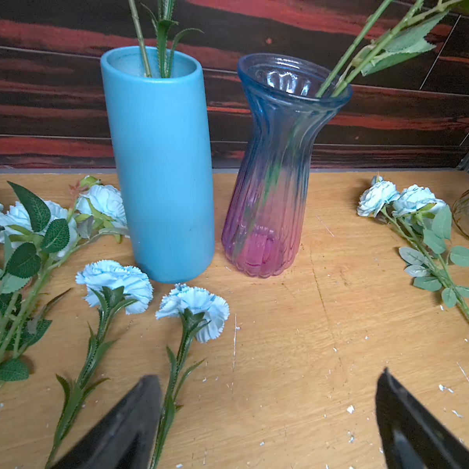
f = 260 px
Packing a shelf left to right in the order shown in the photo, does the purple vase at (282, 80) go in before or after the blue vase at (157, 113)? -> after
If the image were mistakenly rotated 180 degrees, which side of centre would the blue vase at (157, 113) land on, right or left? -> right
